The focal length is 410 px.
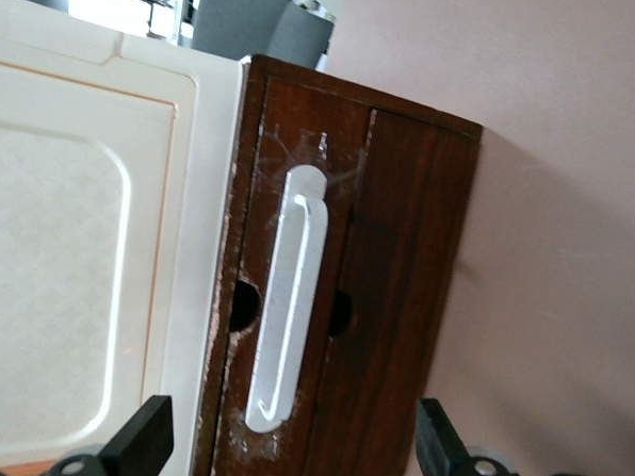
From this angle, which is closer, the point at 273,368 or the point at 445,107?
the point at 273,368

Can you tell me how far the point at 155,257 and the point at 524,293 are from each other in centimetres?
26.8

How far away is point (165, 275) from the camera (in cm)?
28.5

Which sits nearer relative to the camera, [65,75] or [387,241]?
[65,75]

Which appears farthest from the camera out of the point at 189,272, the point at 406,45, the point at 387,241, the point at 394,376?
the point at 406,45

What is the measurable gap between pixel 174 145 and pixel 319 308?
0.528 ft

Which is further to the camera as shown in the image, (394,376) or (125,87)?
(394,376)

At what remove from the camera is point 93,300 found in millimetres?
271

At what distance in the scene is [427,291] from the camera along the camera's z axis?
368 millimetres

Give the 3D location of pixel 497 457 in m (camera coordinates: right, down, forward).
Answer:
(0.137, 0.167, 0.306)

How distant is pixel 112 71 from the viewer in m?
0.251

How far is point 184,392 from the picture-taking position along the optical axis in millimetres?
306

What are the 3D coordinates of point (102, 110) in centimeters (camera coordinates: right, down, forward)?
(-13.0, -7.7, 25.3)

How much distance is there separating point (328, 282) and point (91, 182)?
17.9 centimetres

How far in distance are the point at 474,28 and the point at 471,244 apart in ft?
0.648

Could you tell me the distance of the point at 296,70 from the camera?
0.283 m

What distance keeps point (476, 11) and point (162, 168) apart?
312mm

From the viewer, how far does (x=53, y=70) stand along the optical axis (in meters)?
0.239

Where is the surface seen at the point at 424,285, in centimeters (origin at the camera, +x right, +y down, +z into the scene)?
(9.5, 4.3, 36.6)

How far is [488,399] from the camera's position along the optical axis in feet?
1.070

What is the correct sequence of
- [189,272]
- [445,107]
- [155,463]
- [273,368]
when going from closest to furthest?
[155,463] < [189,272] < [273,368] < [445,107]

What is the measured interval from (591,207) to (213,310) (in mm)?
265

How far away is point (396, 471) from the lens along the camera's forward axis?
40.6 centimetres
